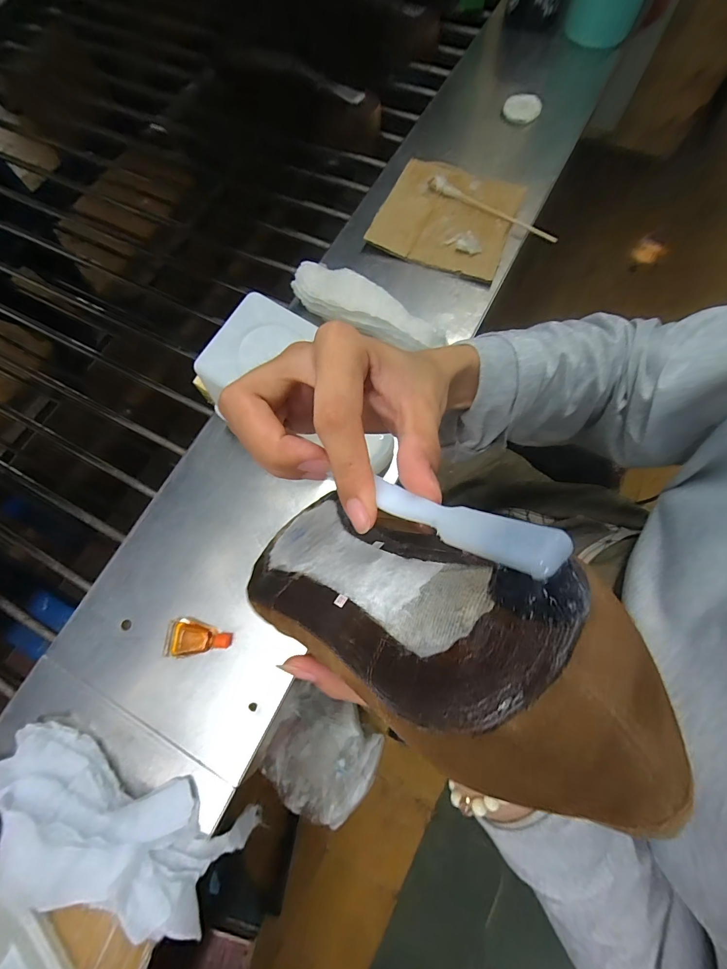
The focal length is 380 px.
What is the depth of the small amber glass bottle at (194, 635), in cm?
38.6
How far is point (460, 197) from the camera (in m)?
0.53
